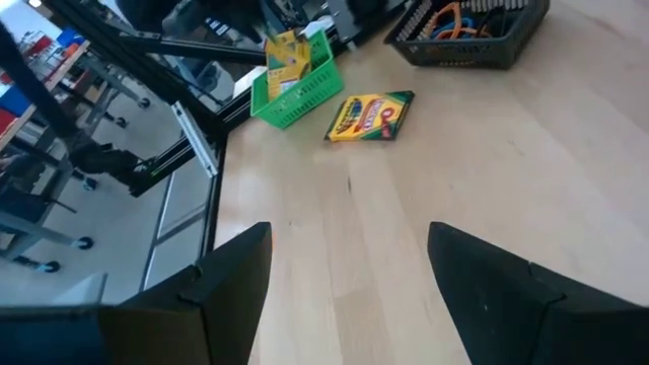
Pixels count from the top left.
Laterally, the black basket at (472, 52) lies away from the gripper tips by 14.3 centimeters right.
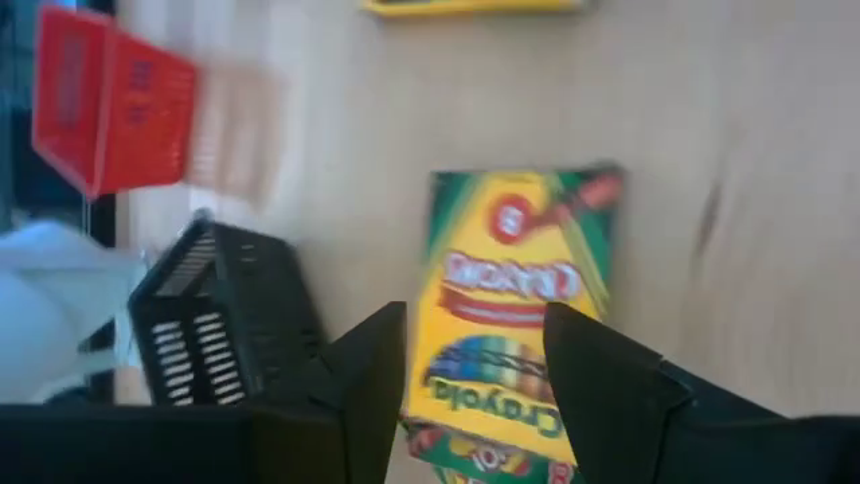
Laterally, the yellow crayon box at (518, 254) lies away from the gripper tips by 1.9 centimeters right.
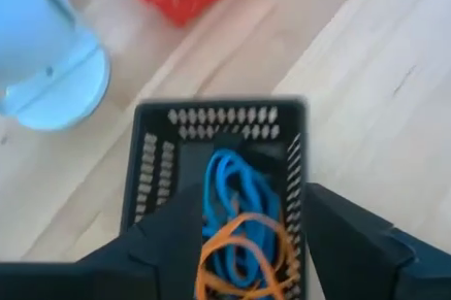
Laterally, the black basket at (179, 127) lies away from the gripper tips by 4.2 centimeters left.
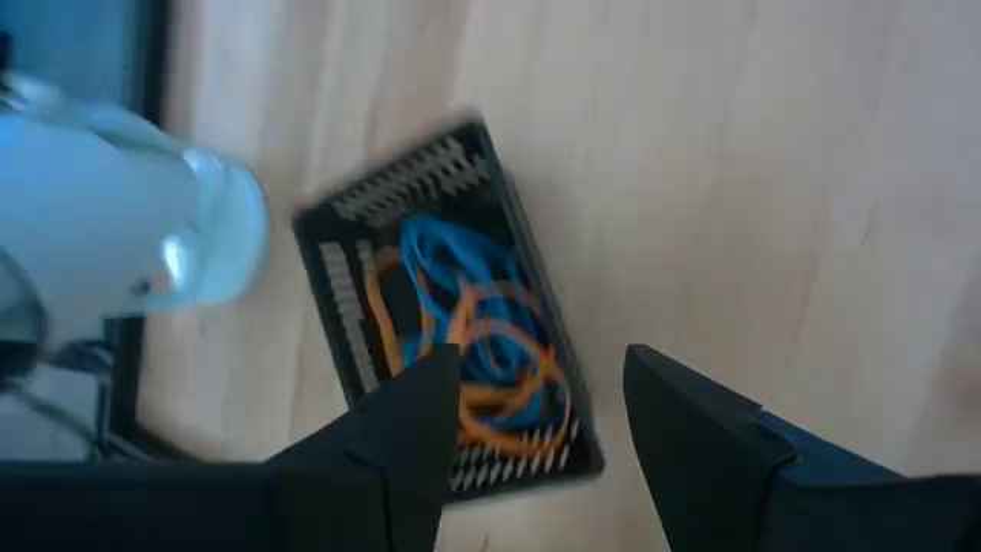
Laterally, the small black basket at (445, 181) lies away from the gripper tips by 3.5 centimeters left.
